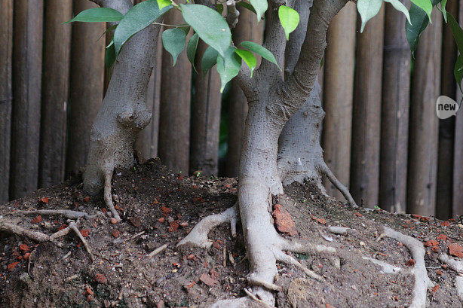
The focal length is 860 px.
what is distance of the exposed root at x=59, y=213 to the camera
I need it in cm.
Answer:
80.2 cm
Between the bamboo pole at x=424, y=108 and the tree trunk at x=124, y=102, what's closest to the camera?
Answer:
The tree trunk
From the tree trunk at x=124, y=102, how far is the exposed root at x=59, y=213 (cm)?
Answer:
12.3 cm
